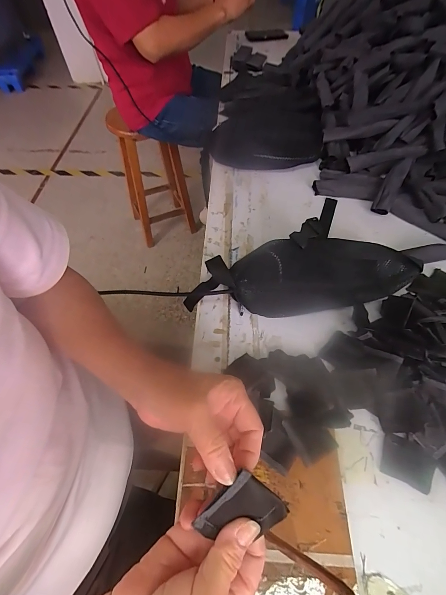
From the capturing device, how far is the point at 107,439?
12.87 inches

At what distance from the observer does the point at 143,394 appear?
214 millimetres

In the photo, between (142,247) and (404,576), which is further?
(142,247)

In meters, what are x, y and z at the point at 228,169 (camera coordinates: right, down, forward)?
(0.014, -0.308, 0.687)

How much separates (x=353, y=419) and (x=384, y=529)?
0.110 meters

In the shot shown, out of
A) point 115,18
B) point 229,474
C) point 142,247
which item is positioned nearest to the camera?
point 229,474

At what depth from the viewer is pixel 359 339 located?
403 millimetres

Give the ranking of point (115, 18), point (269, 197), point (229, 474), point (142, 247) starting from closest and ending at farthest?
1. point (229, 474)
2. point (269, 197)
3. point (115, 18)
4. point (142, 247)

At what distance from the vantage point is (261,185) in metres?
0.659

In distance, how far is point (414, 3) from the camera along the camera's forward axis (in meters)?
0.633

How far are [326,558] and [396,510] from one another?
0.096m

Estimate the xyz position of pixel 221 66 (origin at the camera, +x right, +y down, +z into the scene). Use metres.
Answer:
(-0.008, -1.009, 1.248)

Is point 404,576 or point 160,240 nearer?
point 404,576

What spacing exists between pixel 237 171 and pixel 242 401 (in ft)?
1.965

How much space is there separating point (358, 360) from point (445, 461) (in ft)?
0.457

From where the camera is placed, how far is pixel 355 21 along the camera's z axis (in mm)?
785

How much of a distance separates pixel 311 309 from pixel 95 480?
1.128 ft

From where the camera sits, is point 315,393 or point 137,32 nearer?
point 315,393

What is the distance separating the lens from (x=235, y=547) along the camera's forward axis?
19.1 centimetres

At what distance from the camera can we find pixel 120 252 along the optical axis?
1.645 m

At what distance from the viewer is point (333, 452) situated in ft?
1.096

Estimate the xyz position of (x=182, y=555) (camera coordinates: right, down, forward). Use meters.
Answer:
(-0.030, 0.191, 0.212)

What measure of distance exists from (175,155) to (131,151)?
0.683ft
